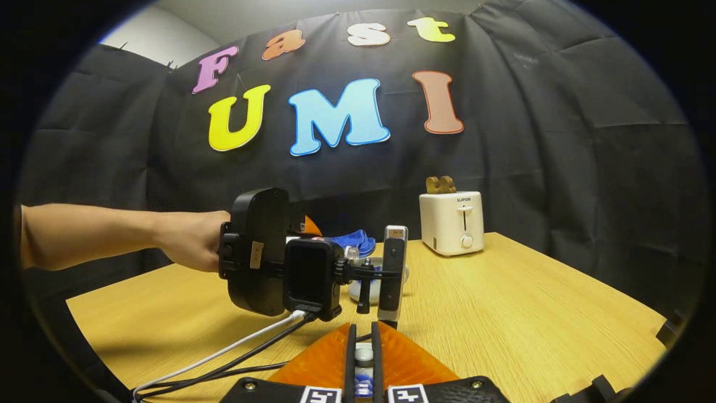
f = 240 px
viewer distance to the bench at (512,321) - 19.6 centimeters
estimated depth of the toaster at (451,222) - 49.3 centimeters
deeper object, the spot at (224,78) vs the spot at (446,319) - The spot at (224,78)
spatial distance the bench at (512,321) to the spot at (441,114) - 76.0 centimeters
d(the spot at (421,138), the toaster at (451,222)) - 39.0 centimeters
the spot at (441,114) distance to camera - 74.5 centimeters
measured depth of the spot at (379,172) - 75.1 centimeters
